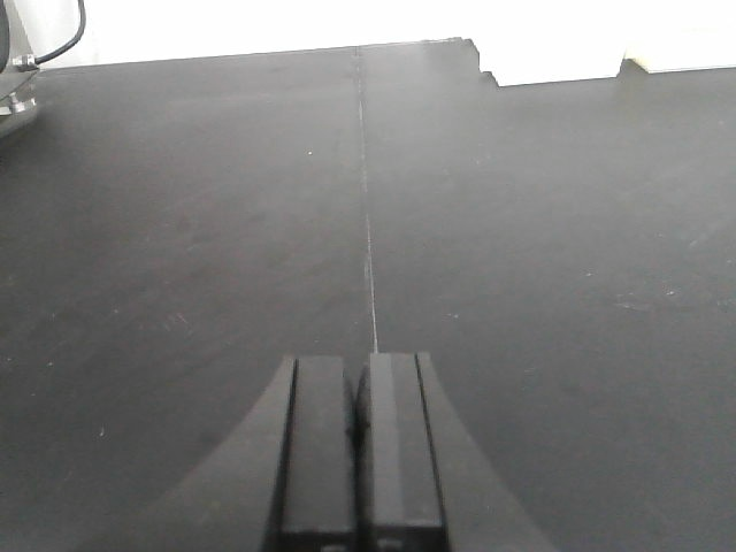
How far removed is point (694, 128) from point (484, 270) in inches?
11.20

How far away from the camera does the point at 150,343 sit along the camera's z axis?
0.325m

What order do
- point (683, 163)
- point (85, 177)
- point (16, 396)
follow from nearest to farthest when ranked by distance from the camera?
point (16, 396), point (683, 163), point (85, 177)

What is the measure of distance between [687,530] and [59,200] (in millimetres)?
475

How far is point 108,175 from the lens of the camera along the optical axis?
506 millimetres

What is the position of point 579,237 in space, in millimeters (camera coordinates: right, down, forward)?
(150, -9, 380)

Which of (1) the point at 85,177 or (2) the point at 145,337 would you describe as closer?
(2) the point at 145,337

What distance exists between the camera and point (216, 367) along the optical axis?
306 millimetres

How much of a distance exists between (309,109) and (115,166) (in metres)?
0.202

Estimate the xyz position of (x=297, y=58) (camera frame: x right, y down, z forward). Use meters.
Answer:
(-0.076, -0.254, 0.749)

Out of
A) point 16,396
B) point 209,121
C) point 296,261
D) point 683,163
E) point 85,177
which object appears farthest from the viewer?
point 209,121

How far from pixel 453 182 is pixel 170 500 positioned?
403mm

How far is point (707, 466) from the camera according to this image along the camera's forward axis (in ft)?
0.795

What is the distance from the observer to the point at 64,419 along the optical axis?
0.285m

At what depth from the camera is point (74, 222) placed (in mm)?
442

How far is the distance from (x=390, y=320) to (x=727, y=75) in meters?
0.508

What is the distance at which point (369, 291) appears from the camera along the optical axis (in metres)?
0.349

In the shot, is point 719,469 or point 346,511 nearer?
point 346,511

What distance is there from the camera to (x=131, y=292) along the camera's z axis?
14.35 inches

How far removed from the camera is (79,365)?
31.5 centimetres

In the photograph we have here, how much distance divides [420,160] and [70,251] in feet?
0.928

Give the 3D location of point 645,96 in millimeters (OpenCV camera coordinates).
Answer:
(287, -153, 563)

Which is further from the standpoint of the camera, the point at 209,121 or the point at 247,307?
the point at 209,121
